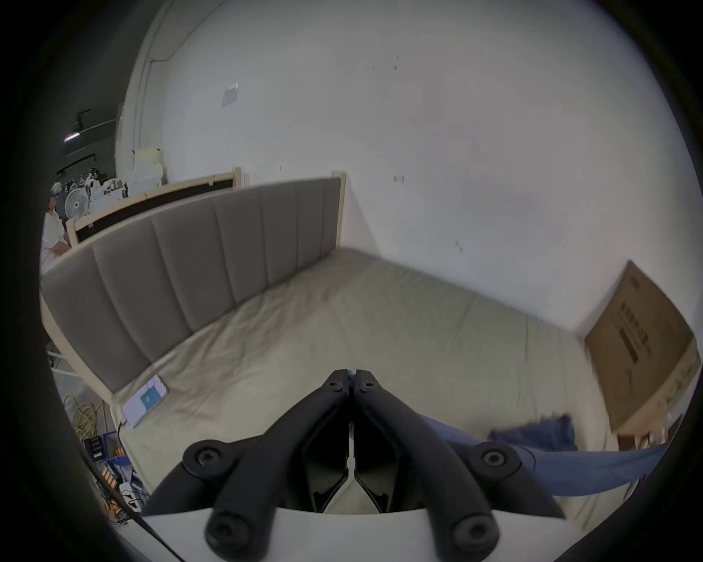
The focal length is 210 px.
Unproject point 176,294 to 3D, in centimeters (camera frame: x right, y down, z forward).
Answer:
(-43.3, 3.1, 39.4)

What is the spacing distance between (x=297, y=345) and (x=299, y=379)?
10.1 cm

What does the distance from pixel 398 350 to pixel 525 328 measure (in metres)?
0.604

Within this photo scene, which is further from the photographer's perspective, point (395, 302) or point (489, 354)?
point (395, 302)

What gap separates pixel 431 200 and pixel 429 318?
19.51 inches

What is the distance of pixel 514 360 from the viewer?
1.651 feet

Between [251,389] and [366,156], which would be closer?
[251,389]

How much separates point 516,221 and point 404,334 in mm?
654

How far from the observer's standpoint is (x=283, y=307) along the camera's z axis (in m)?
0.623

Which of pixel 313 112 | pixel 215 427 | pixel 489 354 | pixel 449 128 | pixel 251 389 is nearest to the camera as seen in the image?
pixel 215 427

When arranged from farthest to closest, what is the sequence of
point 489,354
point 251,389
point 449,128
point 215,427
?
1. point 449,128
2. point 489,354
3. point 251,389
4. point 215,427

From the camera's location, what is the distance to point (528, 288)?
719 mm

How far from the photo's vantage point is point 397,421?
63mm

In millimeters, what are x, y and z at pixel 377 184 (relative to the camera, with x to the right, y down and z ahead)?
(115, -441, 872)

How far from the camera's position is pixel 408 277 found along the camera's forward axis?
0.875 meters

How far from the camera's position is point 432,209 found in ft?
2.653

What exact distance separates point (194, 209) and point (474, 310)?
3.131 feet

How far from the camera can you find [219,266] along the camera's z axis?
0.493m

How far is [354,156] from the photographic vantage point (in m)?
0.853

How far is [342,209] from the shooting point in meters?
1.002

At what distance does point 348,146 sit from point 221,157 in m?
1.171

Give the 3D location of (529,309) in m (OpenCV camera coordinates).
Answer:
(0.846, 0.134, 0.744)
